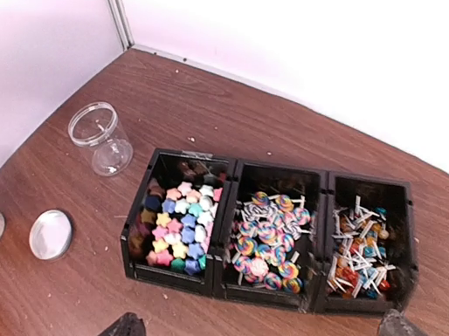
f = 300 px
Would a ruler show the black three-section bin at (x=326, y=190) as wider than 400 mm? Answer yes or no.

no

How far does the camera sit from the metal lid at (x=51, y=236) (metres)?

I'd estimate 0.403 m.

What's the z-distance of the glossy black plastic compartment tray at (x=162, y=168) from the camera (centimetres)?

Its depth is about 41.7 cm.

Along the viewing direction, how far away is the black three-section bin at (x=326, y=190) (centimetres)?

Roughly 36.9 cm from the viewpoint.

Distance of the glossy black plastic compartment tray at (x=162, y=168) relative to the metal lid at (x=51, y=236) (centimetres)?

Close to 23.4 cm.

